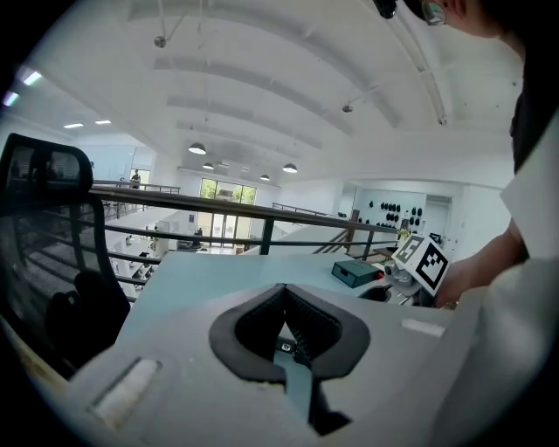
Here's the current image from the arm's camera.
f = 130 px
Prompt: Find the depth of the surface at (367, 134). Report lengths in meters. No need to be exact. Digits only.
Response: 3.2

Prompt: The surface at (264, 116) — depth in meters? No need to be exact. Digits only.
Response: 3.5

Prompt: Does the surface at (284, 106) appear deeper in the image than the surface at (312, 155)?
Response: No.

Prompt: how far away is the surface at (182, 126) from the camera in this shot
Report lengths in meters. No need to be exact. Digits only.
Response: 3.5

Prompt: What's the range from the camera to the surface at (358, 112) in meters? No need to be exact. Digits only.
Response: 2.5

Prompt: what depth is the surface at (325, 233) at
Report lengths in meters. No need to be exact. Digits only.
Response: 3.1

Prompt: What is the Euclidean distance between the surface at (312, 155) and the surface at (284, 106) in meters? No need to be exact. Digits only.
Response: 2.9

